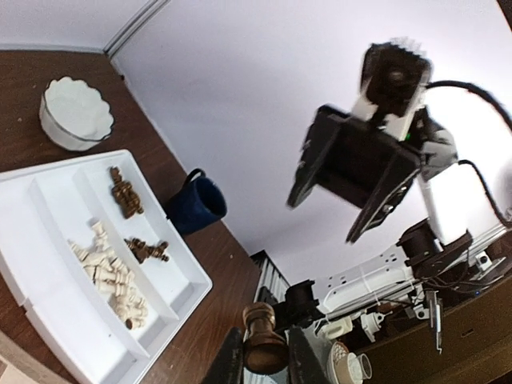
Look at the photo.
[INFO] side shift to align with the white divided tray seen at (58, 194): left: 11.1 inches
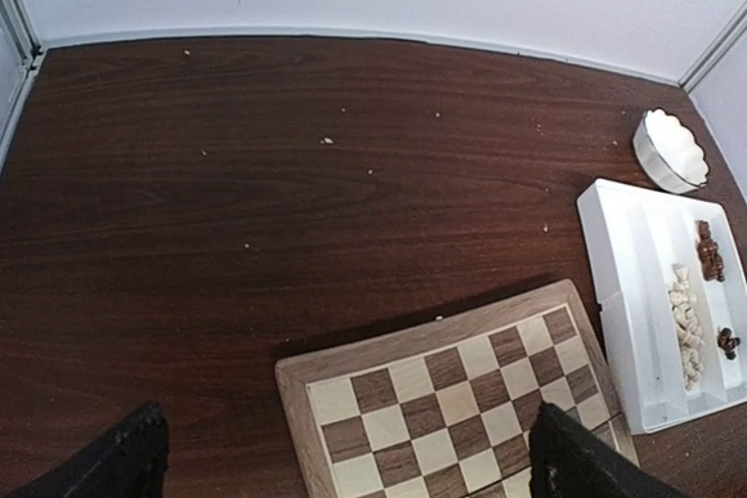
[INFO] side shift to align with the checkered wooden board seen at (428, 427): right: 2.3 inches
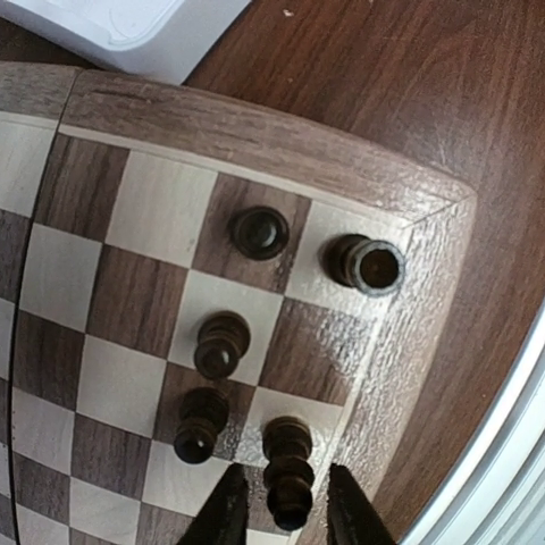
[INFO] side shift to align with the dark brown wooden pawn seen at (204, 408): left: 1.0 inches
